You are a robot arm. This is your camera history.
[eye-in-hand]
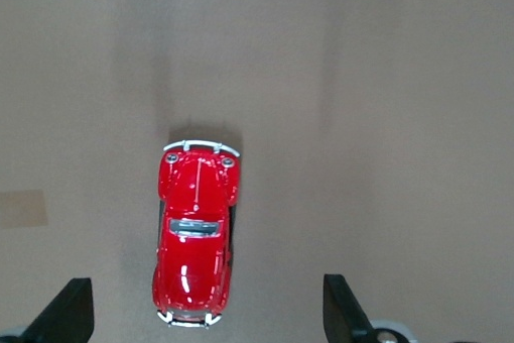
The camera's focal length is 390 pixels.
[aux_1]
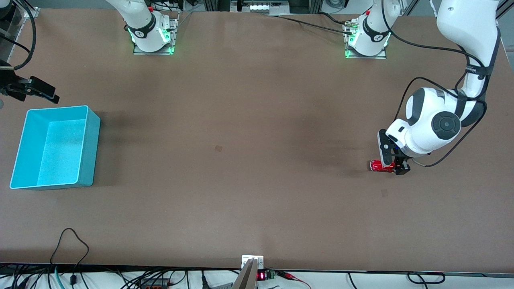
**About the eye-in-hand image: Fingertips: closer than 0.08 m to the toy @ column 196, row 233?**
Yes

